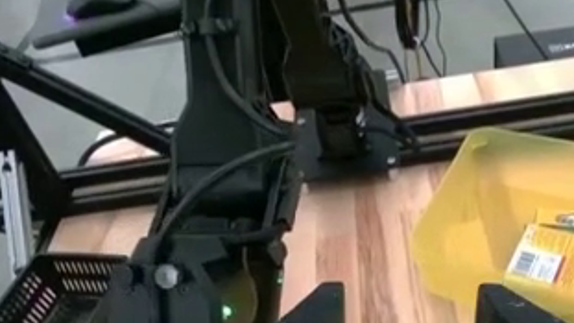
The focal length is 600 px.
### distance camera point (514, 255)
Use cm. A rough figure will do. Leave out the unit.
52

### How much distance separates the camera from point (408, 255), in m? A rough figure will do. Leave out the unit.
0.59

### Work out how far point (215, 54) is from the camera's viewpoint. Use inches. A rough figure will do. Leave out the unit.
14

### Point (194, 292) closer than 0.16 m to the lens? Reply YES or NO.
NO

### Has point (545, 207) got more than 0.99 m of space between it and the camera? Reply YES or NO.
NO

